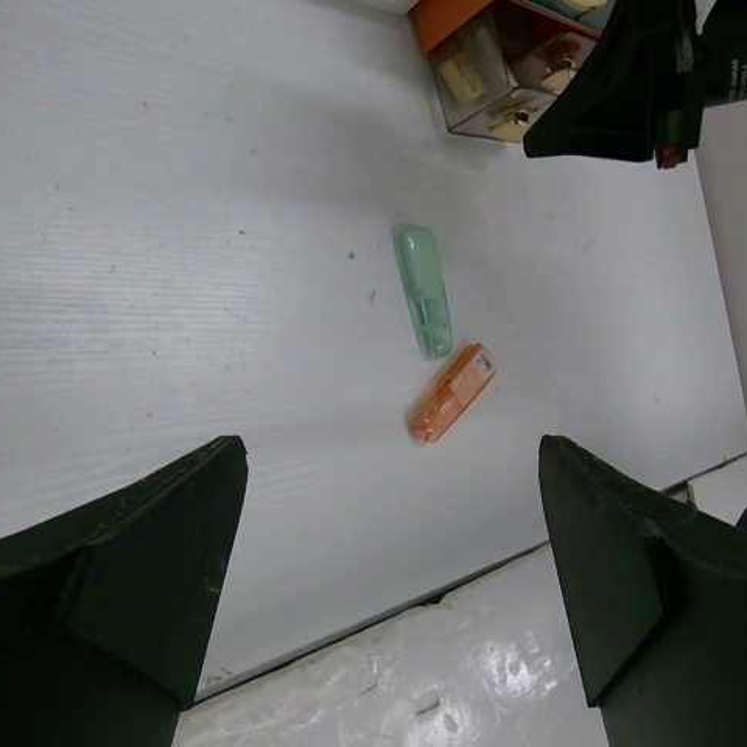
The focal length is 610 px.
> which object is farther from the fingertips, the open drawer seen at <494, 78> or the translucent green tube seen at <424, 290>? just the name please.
open drawer
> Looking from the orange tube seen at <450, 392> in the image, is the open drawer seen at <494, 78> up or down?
up
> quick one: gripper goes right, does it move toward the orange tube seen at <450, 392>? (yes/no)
Yes
